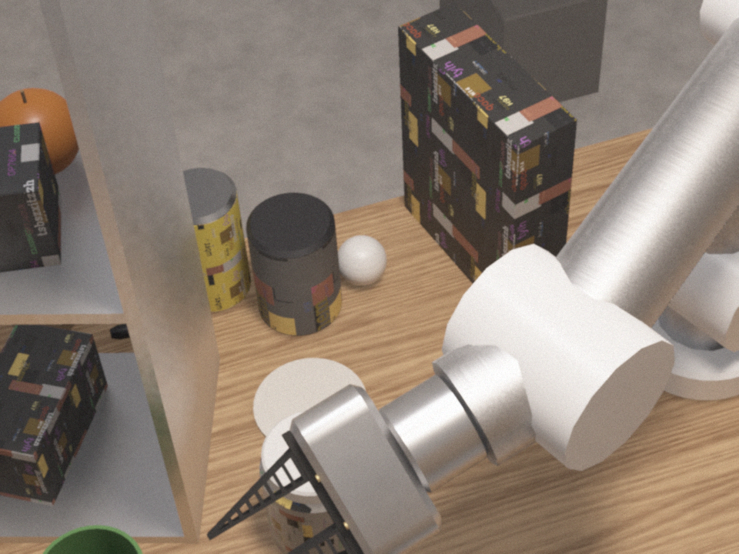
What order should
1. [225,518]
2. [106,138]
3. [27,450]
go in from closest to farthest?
[106,138] → [225,518] → [27,450]

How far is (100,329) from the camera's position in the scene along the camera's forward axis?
1289mm

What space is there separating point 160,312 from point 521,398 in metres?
0.262

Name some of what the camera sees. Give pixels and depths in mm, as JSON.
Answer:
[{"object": "can", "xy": [295, 263], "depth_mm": 1197}]

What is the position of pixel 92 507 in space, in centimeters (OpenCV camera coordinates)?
(-21.8, 18.2, 115.8)

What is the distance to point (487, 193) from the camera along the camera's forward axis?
1191 mm

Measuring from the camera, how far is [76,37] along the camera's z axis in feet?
2.538

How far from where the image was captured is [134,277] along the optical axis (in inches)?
35.95

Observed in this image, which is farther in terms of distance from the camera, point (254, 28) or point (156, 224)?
point (254, 28)

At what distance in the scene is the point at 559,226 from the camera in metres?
1.209

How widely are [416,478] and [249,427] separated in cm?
33.9

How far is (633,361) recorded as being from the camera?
0.876 m

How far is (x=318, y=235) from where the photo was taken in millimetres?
1202

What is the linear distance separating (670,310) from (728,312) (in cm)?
8.0

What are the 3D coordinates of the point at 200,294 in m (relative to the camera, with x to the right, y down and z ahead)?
(-0.134, 0.014, 1.163)

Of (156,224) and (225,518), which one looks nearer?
(225,518)

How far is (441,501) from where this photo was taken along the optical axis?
3.806 feet

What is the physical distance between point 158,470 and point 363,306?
0.238 meters
